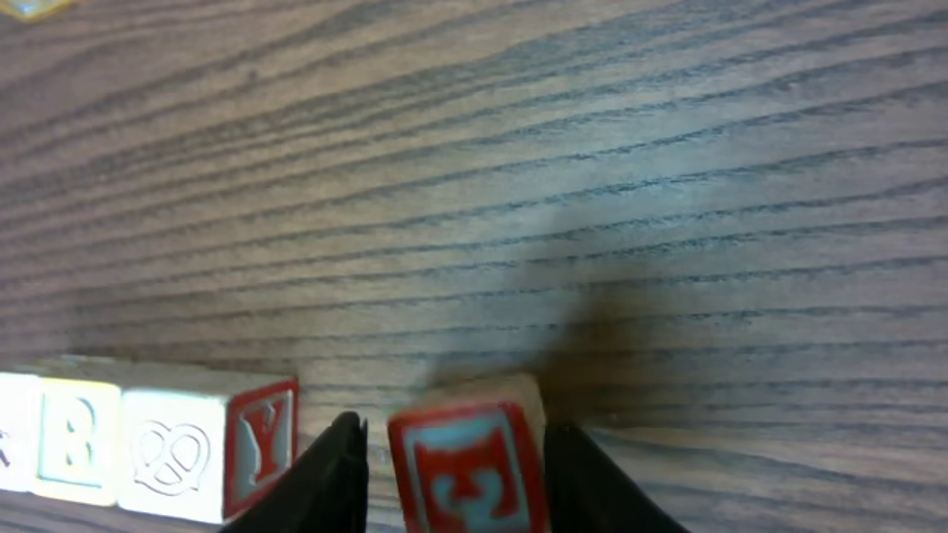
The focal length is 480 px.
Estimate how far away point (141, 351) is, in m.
0.15
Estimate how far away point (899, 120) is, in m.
0.11
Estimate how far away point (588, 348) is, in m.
0.12
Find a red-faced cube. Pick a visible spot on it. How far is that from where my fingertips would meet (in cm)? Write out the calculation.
Where the fingertips would meet: pixel (468, 440), depth ≈ 9.5 cm
Red-faced cube: pixel (465, 438), depth ≈ 8.4 cm
Ahead = object depth − fingertip depth = 8.4 − 9.5 = -1.1 cm
Right of the fingertips ≈ 0.0 cm
Down from the fingertips ≈ -0.4 cm
Straight-line distance = √(ahead² + right² + down²) = √((-1.1)² + 0.0² + (-0.4)²) = 1.2 cm
